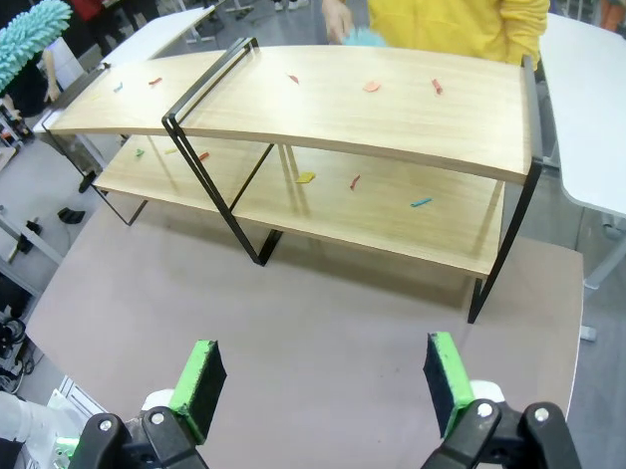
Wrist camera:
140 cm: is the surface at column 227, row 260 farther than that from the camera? no
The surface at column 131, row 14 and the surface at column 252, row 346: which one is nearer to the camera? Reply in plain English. Of the two, the surface at column 131, row 14 and the surface at column 252, row 346, the one nearest the camera is the surface at column 252, row 346.
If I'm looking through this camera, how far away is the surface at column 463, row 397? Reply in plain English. The surface at column 463, row 397 lies at roughly 9.3 cm from the camera.
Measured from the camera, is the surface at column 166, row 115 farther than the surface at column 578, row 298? no
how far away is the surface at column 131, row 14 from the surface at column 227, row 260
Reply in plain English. As the crow flies, the surface at column 227, row 260 to the surface at column 131, row 14 is 372.5 cm.
